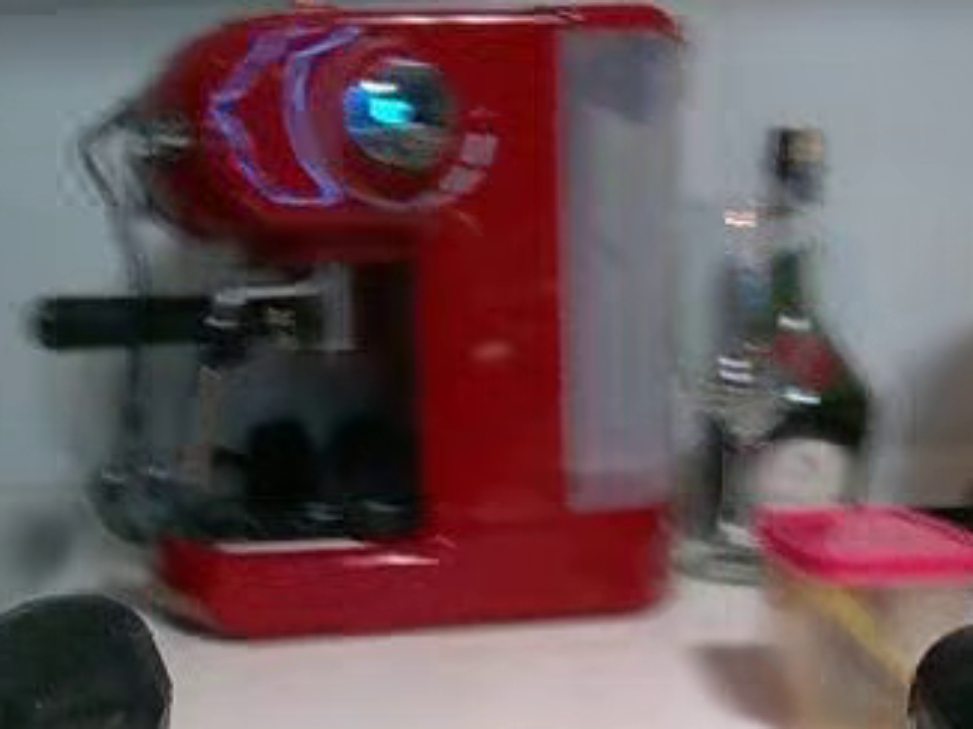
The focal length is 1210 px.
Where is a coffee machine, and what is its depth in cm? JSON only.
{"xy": [434, 189], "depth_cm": 52.9}
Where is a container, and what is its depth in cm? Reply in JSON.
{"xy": [867, 584], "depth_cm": 38.7}
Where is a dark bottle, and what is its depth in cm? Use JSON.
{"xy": [807, 464], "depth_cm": 67.2}
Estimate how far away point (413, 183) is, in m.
0.527
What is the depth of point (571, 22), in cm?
52.1
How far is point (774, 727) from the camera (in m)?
0.407
